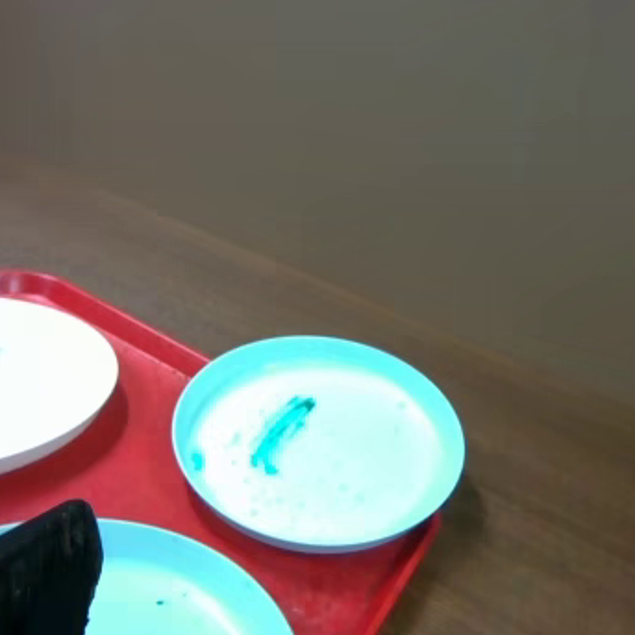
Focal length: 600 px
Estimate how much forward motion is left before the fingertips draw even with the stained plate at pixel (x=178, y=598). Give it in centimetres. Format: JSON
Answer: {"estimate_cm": 12.6}
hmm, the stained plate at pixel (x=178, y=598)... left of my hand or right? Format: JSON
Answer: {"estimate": "left"}
